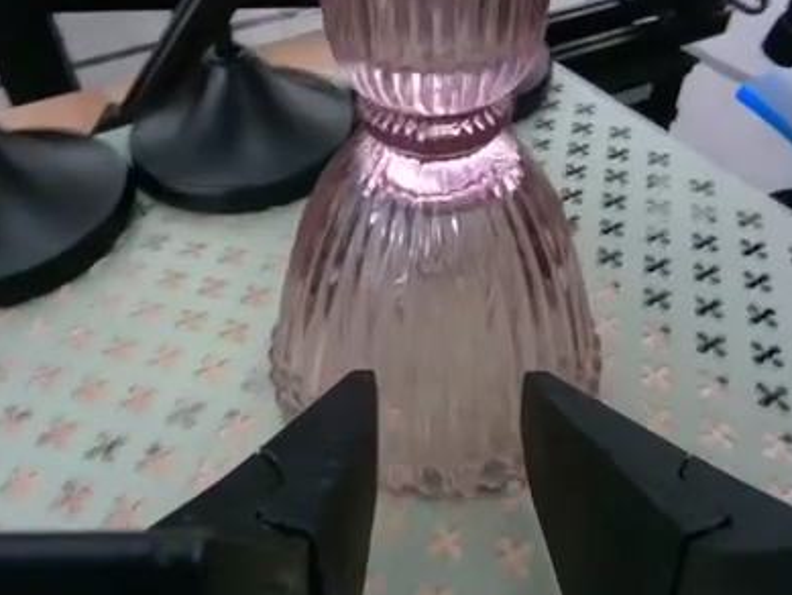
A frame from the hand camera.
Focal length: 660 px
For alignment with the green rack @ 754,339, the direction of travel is right.
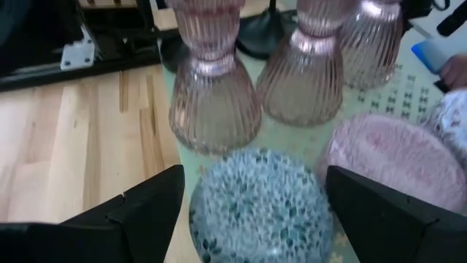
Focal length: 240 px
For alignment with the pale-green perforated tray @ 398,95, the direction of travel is right.
